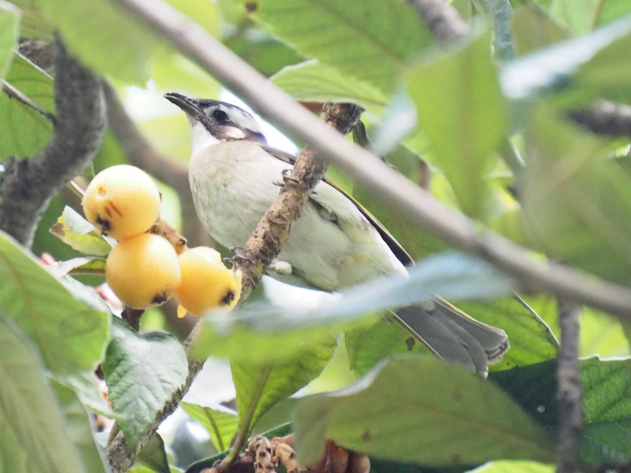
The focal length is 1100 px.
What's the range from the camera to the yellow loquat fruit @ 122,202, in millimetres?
Looks like 468 millimetres.
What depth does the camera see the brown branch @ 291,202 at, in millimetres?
Close to 533 millimetres.
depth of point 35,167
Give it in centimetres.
It's roughly 56.8 centimetres from the lens.
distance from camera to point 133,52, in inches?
Somewhere near 14.7 inches.
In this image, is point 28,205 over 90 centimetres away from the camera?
No
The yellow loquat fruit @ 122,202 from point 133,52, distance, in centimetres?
I'd say 10.8 centimetres.
